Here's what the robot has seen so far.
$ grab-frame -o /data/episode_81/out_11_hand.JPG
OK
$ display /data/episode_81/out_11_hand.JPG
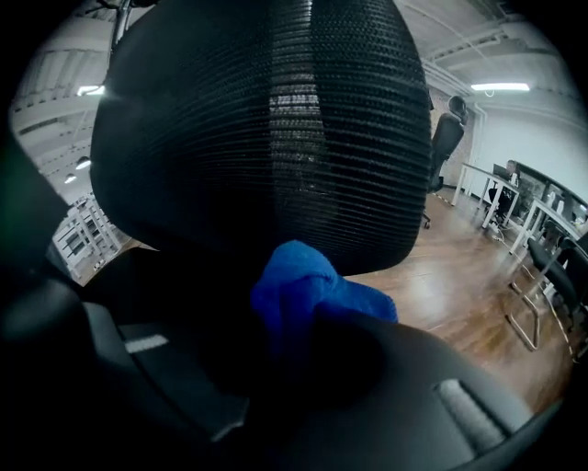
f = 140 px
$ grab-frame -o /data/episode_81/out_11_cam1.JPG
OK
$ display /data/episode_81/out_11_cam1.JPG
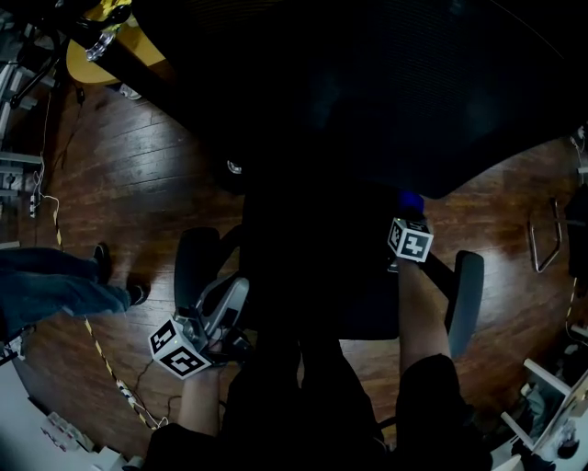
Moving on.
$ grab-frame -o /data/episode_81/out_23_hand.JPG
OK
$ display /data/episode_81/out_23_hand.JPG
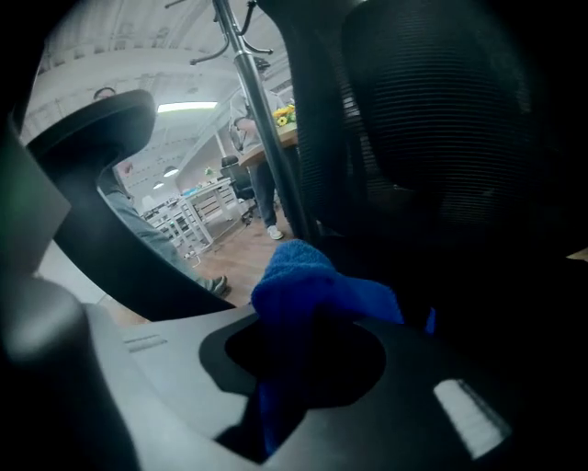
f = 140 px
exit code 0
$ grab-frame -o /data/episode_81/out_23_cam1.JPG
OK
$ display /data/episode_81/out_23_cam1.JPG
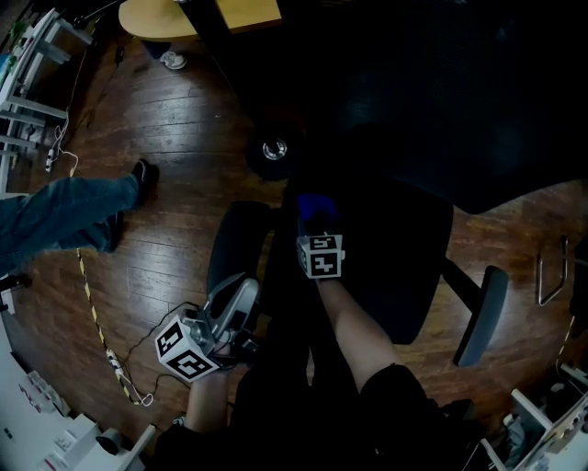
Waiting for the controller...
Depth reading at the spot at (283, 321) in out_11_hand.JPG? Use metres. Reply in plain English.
Relative to the camera, the spot at (283, 321) in out_11_hand.JPG sits at a depth of 0.074 m.
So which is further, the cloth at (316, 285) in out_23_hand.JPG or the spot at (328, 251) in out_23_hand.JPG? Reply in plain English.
Of the two, the cloth at (316, 285) in out_23_hand.JPG and the spot at (328, 251) in out_23_hand.JPG, the farther is the spot at (328, 251) in out_23_hand.JPG.
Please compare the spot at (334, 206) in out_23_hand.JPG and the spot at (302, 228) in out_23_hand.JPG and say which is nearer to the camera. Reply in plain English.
Of the spot at (334, 206) in out_23_hand.JPG and the spot at (302, 228) in out_23_hand.JPG, nearest the camera position is the spot at (334, 206) in out_23_hand.JPG.
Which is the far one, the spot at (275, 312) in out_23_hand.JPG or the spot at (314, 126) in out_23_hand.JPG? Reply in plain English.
Of the spot at (275, 312) in out_23_hand.JPG and the spot at (314, 126) in out_23_hand.JPG, the one with the larger depth is the spot at (314, 126) in out_23_hand.JPG.
